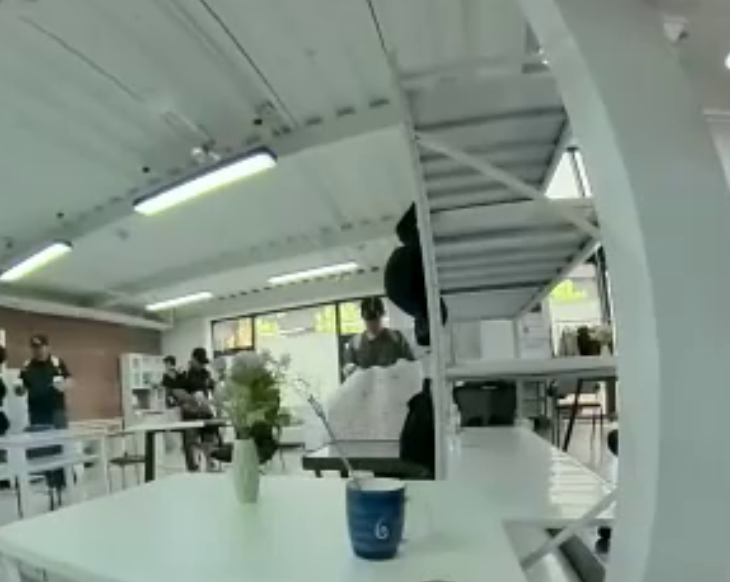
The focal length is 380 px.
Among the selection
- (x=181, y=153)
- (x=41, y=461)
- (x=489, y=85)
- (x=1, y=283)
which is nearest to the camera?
(x=489, y=85)

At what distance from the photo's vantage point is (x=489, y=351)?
563.7 cm

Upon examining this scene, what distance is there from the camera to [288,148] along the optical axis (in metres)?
3.091

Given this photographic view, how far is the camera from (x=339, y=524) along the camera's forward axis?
1.822 ft

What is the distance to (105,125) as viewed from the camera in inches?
98.17

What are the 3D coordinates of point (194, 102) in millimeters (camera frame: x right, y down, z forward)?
(-1110, -1410, 2594)

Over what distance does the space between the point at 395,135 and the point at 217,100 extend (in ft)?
4.971

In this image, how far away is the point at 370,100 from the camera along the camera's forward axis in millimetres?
3002

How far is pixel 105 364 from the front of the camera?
5.074 meters

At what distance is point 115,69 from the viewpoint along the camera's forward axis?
2.081m

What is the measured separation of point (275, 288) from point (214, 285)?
91.0cm

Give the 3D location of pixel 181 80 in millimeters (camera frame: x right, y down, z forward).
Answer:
(-1095, -1475, 2363)

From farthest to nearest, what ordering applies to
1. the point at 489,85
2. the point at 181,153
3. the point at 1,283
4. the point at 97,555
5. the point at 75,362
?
the point at 75,362
the point at 1,283
the point at 181,153
the point at 489,85
the point at 97,555

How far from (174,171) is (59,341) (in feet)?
11.400

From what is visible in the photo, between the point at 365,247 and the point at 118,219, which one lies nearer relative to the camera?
the point at 118,219

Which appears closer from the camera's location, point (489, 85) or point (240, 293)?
point (489, 85)

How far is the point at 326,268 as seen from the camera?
546.3cm

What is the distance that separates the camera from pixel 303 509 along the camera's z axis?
24.80 inches

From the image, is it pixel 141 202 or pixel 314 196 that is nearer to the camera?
pixel 141 202

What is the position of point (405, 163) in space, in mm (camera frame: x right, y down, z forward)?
(414, -1227, 3957)

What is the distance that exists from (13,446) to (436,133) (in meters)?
3.025

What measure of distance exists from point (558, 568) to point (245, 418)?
1.693 m

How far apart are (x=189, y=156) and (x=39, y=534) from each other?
3.332 meters
